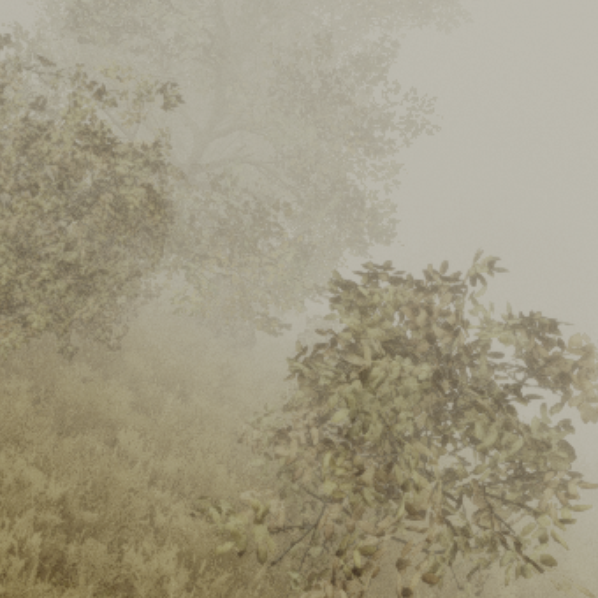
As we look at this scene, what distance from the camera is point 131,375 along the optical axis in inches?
388

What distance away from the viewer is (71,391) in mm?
7009

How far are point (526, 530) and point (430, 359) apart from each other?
1823 millimetres

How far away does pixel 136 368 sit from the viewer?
10.2m

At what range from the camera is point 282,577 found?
5.97 metres

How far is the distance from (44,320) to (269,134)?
7895 mm

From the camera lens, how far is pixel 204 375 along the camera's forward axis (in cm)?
1139

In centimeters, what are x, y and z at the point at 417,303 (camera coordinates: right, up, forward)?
(129, 0, 628)

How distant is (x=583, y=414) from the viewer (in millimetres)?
5775

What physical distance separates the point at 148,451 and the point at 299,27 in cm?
1544

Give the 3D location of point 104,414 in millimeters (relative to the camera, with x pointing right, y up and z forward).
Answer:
(-2434, -1371, 7303)

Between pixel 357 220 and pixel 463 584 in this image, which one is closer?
pixel 463 584

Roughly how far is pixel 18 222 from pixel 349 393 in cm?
462

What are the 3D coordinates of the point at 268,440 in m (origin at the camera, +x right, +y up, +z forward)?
(-0.39, -1.68, 7.37)

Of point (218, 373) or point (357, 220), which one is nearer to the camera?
point (218, 373)

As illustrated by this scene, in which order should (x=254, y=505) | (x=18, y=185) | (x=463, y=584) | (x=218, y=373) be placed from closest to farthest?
(x=254, y=505) → (x=18, y=185) → (x=463, y=584) → (x=218, y=373)

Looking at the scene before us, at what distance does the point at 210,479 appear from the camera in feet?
23.0

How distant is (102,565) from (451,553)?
287 cm

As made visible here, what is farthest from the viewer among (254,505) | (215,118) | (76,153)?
(215,118)

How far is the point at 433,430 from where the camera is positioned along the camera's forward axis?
5.88m

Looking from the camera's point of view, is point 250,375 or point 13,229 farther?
point 250,375

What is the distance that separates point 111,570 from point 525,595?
6.48 m
